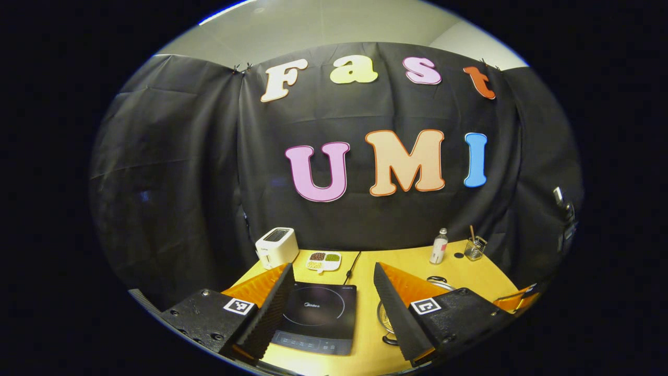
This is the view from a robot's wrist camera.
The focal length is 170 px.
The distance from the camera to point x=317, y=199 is 76 cm.
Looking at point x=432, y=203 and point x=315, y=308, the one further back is point x=432, y=203.
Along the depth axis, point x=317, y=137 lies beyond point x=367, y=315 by 33 cm.
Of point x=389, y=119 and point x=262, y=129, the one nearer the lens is point x=389, y=119.
